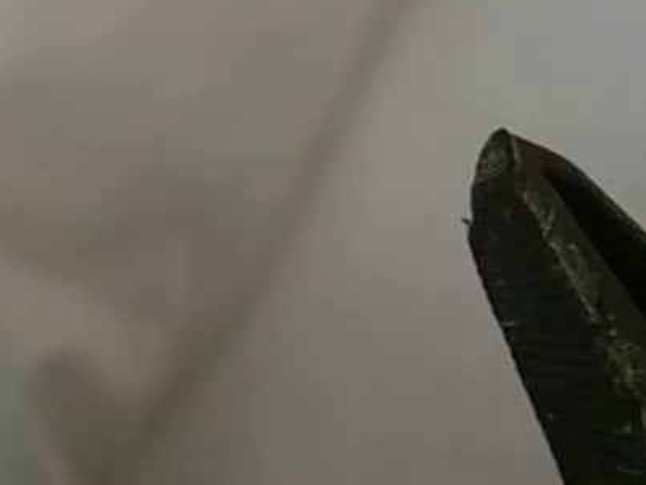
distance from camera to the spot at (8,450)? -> Approximately 0.155 m.
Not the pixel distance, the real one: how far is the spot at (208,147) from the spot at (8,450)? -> Around 0.064 m, point to point.
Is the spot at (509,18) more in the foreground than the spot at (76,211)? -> no
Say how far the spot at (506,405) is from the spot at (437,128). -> Straight line: 0.058 m.
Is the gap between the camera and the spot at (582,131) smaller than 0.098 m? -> no
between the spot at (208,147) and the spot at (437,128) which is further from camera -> Farther: the spot at (437,128)
